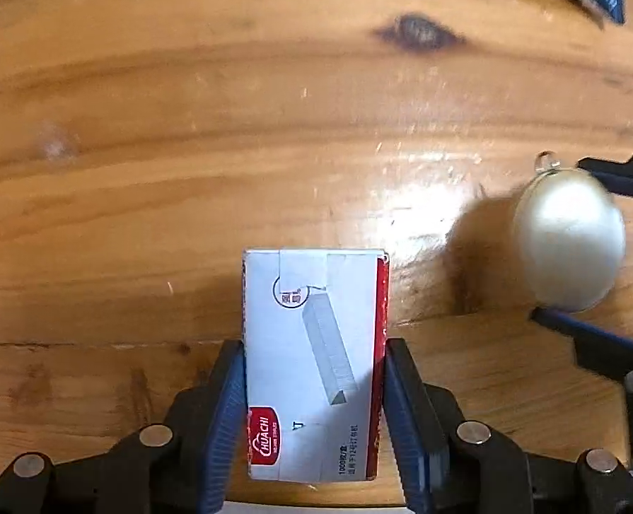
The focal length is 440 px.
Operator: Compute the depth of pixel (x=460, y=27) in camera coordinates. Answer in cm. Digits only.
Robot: 21.5
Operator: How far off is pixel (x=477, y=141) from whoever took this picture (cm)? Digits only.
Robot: 21.0
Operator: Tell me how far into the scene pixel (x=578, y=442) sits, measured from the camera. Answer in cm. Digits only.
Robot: 21.2
